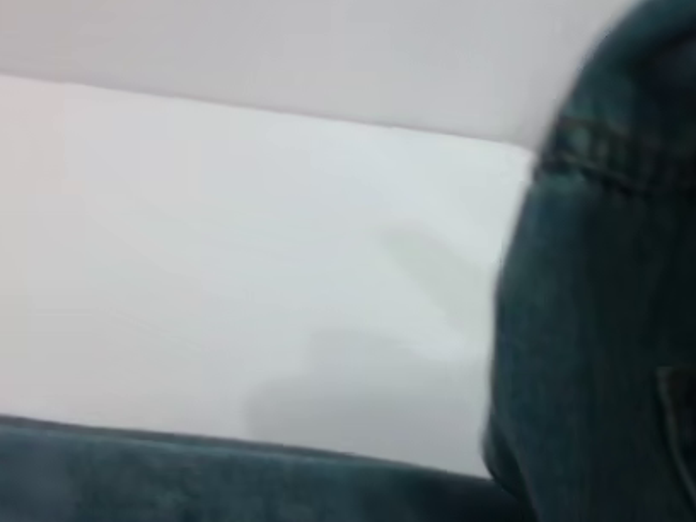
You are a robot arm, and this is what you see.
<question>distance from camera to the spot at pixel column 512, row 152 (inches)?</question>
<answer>27.3 inches.</answer>
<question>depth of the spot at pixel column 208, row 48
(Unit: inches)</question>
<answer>18.9 inches.</answer>
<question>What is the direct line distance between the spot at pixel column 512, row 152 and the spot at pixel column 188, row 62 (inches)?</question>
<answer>11.2 inches.</answer>
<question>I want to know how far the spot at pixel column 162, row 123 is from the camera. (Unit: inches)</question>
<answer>17.6 inches.</answer>
